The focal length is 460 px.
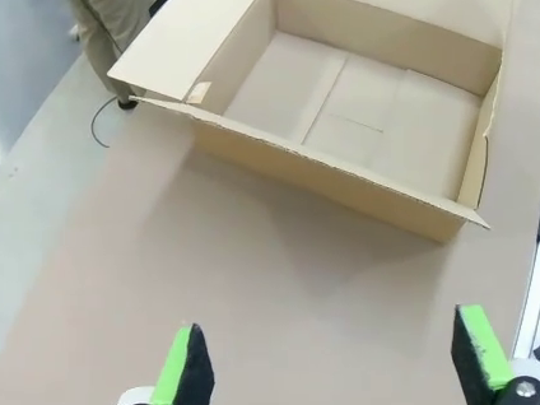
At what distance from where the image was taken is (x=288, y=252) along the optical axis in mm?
560

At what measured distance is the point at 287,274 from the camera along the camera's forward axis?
0.549 m

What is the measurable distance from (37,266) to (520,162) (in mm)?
1560

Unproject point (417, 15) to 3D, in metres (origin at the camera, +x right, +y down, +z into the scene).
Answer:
(0.198, -0.253, 0.569)

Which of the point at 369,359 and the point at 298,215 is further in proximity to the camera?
the point at 298,215

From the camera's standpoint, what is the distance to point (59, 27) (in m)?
2.042

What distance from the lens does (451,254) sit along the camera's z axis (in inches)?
21.46

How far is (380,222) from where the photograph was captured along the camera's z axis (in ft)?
1.868

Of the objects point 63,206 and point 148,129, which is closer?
point 148,129

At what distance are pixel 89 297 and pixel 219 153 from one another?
25.5 cm

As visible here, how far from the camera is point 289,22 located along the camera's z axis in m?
0.681

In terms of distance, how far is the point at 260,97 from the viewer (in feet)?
2.155

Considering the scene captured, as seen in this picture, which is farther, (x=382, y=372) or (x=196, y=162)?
(x=196, y=162)

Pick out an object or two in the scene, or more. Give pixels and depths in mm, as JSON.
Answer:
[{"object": "brown table", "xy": [201, 266], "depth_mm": 560}]

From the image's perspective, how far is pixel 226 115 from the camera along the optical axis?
0.649 metres

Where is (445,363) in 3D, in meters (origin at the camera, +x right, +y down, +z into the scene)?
(0.203, 0.190, 0.491)

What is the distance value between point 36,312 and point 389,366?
44.9cm

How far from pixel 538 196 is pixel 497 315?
185 millimetres
